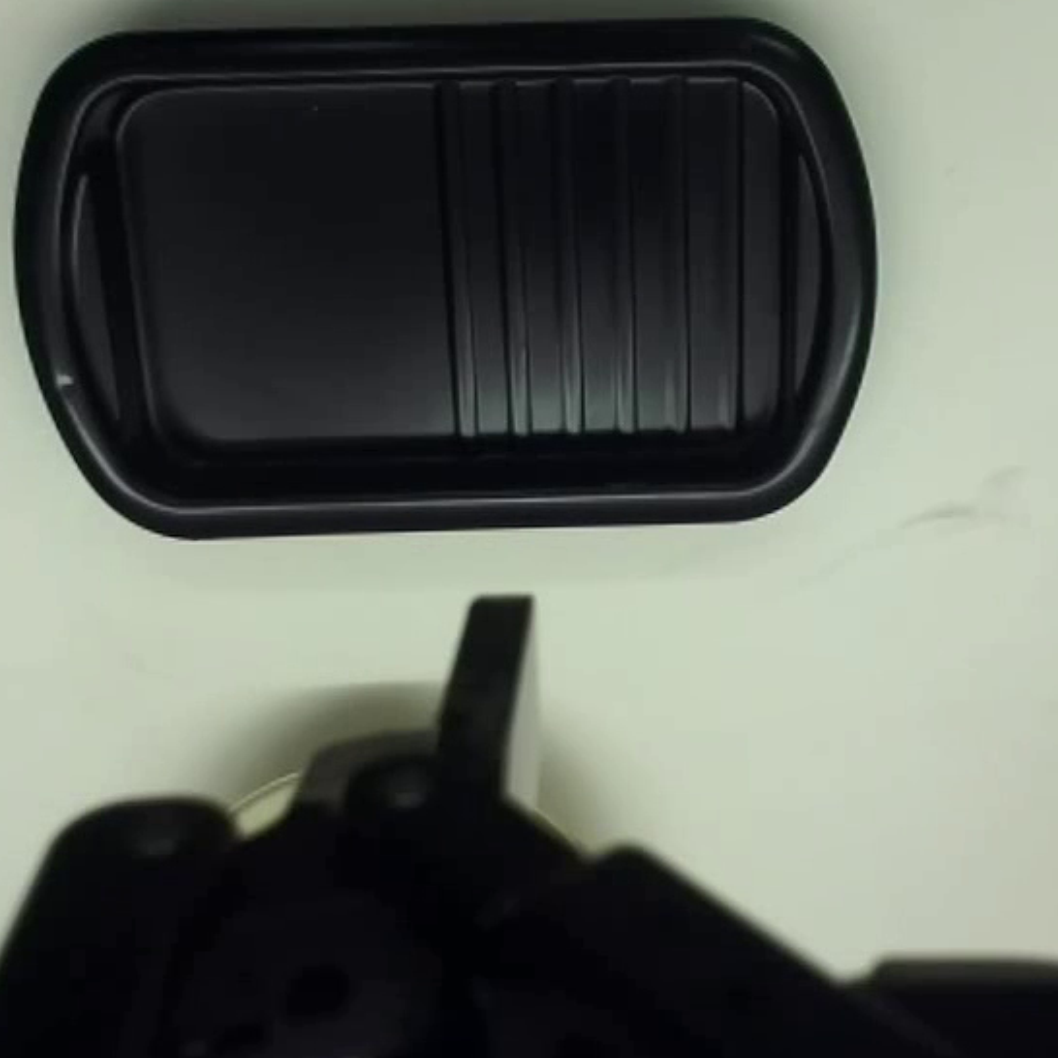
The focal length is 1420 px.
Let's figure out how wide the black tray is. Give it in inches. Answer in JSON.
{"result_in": 5.9}

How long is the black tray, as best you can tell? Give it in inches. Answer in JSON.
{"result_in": 10.0}

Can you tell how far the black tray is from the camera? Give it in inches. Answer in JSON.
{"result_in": 17.4}

